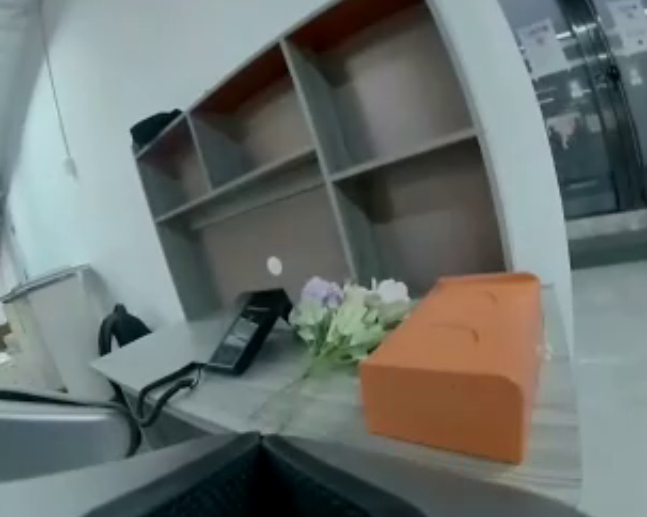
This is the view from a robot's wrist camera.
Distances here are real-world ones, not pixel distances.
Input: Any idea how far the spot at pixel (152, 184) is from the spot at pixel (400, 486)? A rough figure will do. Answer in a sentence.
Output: From the spot at pixel (152, 184) to the spot at pixel (400, 486) it is 102 centimetres.
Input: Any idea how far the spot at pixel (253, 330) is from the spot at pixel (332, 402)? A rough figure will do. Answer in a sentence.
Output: From the spot at pixel (253, 330) to the spot at pixel (332, 402) it is 23 centimetres.
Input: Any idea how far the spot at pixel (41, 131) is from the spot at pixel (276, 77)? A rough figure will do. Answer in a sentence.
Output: From the spot at pixel (41, 131) to the spot at pixel (276, 77) it is 209 centimetres.
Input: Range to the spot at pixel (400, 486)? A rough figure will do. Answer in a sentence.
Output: From the lens, the spot at pixel (400, 486) is about 7 centimetres away.
